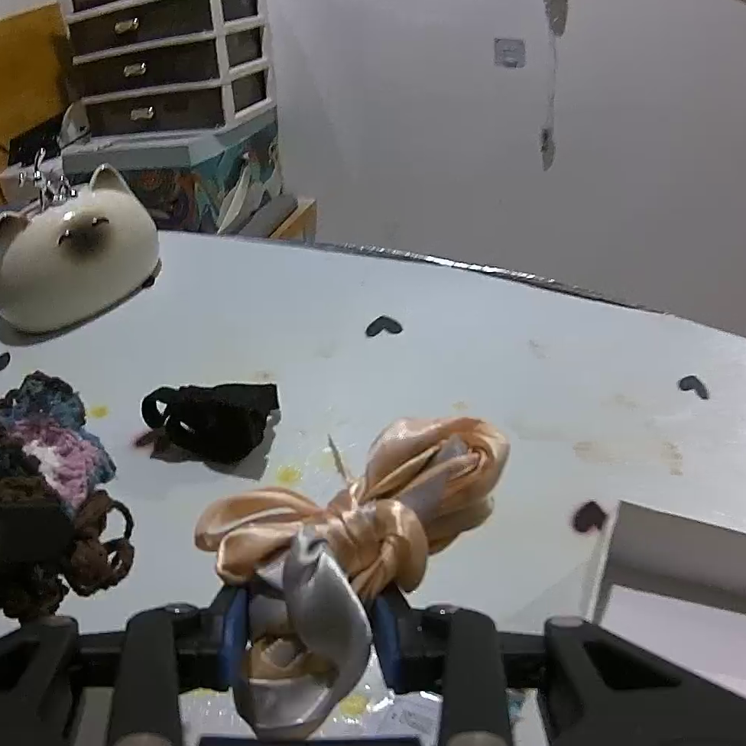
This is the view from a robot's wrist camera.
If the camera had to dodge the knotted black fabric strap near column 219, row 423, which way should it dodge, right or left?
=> Right.
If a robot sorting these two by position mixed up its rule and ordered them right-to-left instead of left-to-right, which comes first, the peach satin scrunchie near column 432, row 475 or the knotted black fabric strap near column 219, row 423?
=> The peach satin scrunchie.
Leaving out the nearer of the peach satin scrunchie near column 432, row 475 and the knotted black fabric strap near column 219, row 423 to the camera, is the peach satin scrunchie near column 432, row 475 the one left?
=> No.
